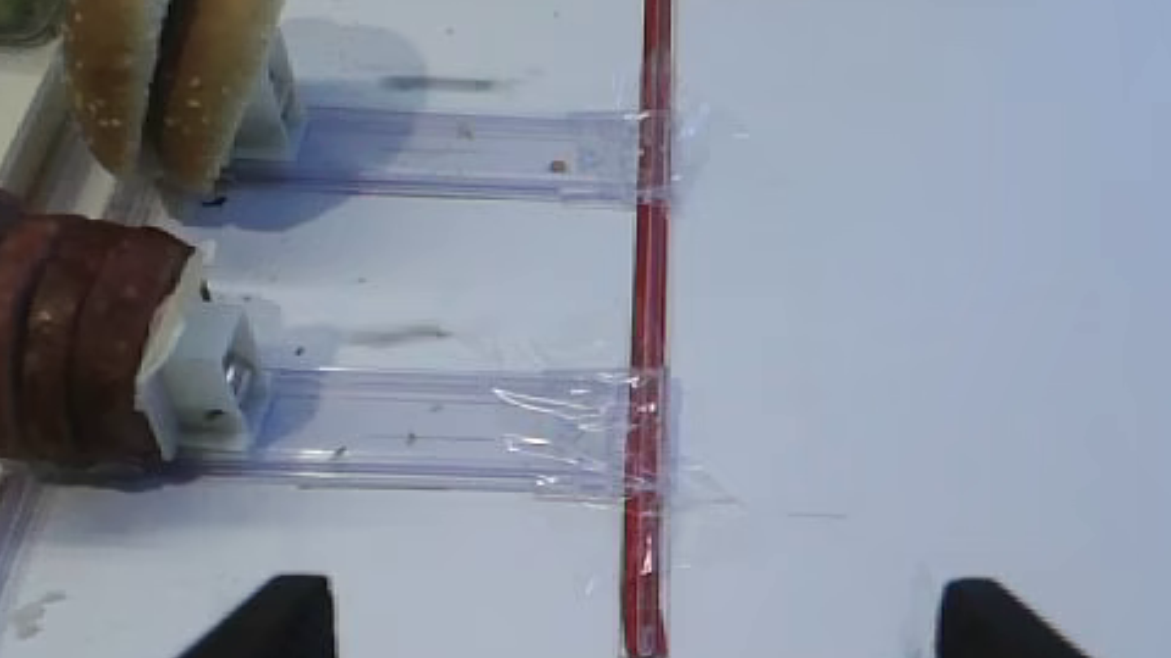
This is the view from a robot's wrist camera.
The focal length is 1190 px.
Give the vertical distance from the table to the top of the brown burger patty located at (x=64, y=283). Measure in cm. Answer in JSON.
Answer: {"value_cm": 6.0}
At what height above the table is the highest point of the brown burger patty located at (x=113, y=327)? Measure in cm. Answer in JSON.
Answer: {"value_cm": 5.7}
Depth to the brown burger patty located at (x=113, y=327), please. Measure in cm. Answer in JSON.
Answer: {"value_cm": 28.6}
